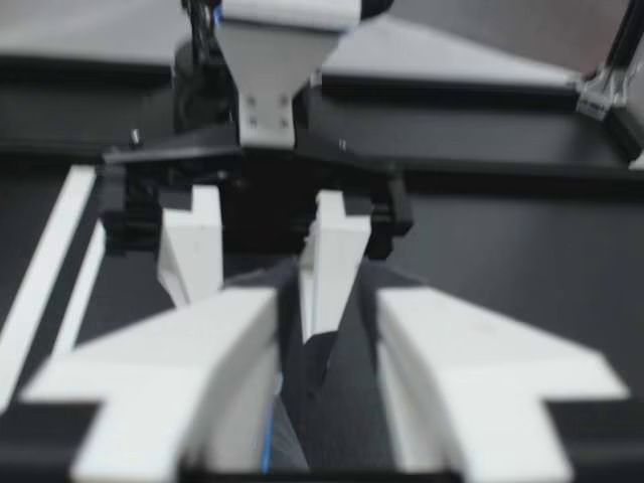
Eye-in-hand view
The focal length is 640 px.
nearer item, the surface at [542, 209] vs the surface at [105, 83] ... The surface at [542, 209].
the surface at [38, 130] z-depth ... 609 mm.
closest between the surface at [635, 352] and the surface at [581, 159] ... The surface at [635, 352].
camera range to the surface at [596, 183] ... 620 mm.
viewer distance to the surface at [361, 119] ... 676 mm.
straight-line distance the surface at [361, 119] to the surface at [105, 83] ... 274 mm.
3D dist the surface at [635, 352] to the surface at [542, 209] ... 163 mm.
